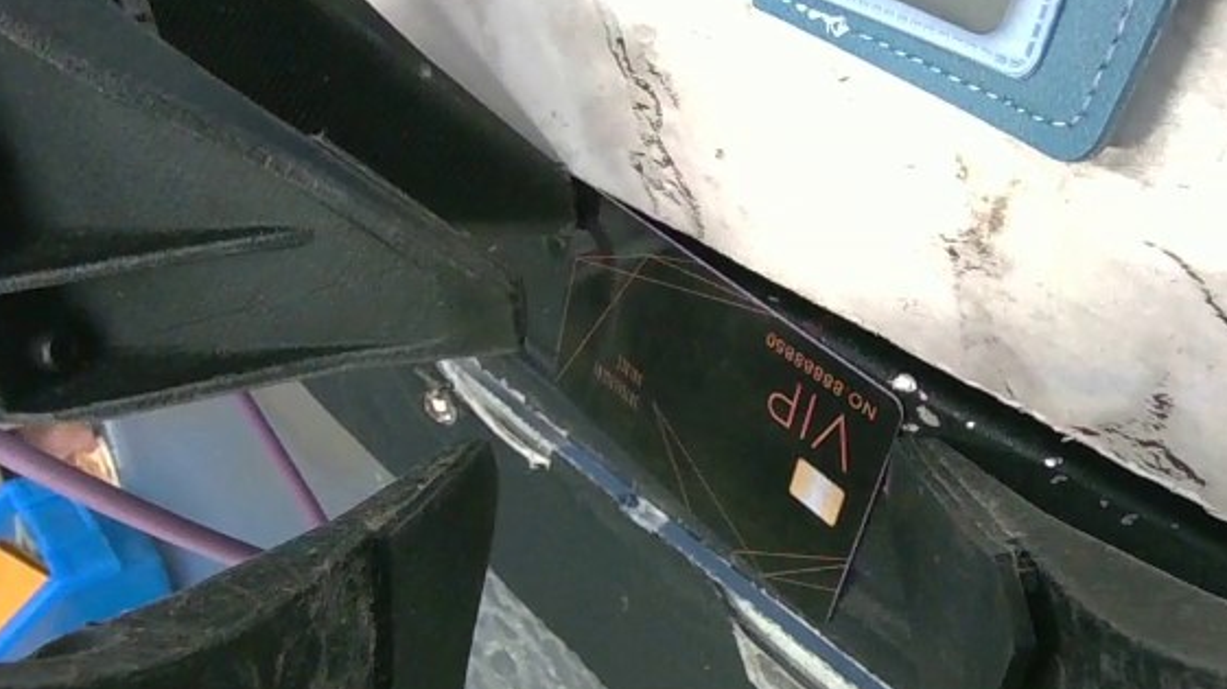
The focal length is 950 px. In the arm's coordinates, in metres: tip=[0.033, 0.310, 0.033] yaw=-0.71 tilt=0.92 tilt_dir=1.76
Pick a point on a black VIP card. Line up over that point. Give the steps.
Black VIP card: pixel (755, 423)
Where the gripper would land: (801, 413)
Error right in the picture ≈ -0.011 m
Error up in the picture ≈ -0.006 m
Picture right, in the arm's axes = (cos(yaw), sin(yaw)) = (cos(-0.71), sin(-0.71)) = (0.758, -0.652)
Picture up, in the arm's axes = (-sin(yaw), cos(yaw)) = (0.652, 0.758)
Move = error right × picture right + error up × picture up = -0.011 × (0.758, -0.652) + (-0.006) × (0.652, 0.758) = (-0.012, 0.003) m
Goal = tip + move = (0.033, 0.310) + (-0.012, 0.003) = (0.021, 0.313) m
Length of the move = √((-0.012)² + 0.003²) = 0.012 m
Lined up before moving (within 0.02 m)? 0.012 < 0.02, so yes
